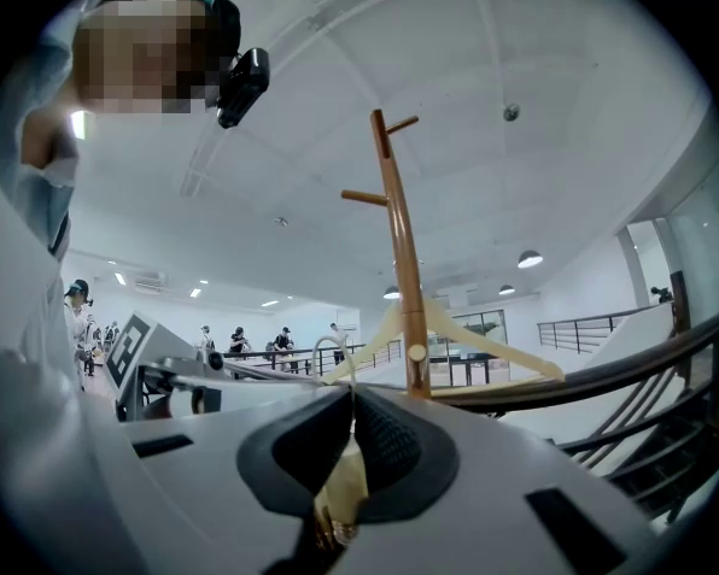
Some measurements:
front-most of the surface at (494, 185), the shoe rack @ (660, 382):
shoe rack not found
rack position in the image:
(404, 277)
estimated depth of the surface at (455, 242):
4.35 m
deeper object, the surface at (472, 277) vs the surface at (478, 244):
the surface at (472, 277)
